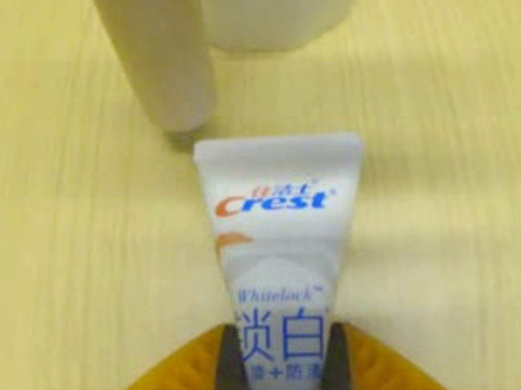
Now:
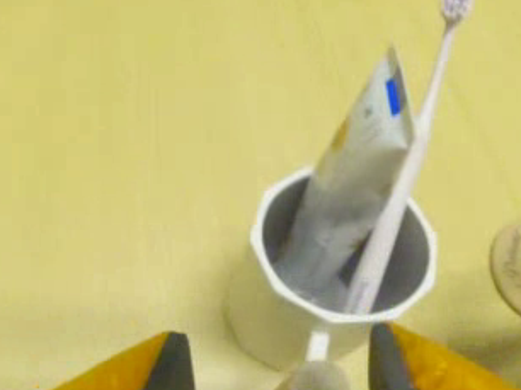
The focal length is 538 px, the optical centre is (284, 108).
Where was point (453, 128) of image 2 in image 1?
out of view
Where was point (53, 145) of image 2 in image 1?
out of view
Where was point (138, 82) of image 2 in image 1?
out of view
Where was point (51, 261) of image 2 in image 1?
out of view
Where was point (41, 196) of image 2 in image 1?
out of view
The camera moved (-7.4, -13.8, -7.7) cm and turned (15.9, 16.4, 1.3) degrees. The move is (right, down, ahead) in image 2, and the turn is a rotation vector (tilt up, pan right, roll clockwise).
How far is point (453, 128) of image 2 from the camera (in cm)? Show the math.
In image 1: out of view, so can't triangulate
Depth by eye ~ 43.9 cm
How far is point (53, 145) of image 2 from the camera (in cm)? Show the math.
In image 1: out of view, so can't triangulate
Depth by eye ~ 33.8 cm
